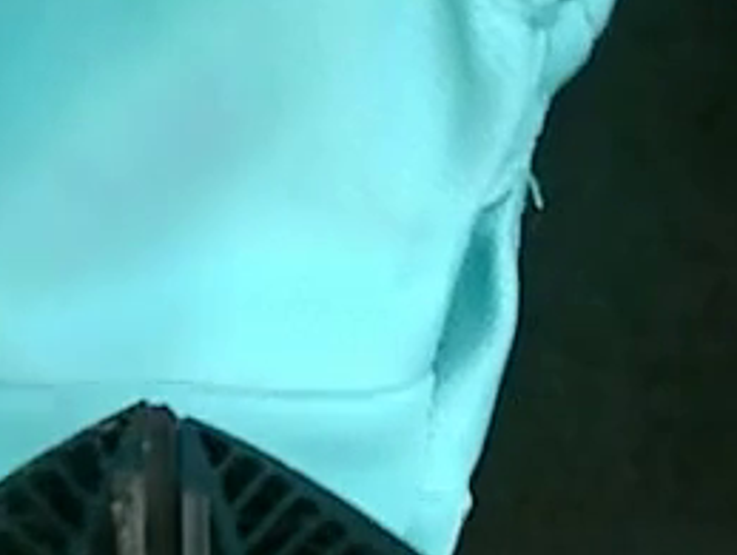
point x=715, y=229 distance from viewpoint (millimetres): 168
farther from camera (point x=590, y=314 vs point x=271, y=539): point x=590, y=314
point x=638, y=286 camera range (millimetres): 170
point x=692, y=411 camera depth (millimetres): 177
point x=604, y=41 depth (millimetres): 158
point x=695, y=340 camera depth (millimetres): 173
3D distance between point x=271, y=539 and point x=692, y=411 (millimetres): 86
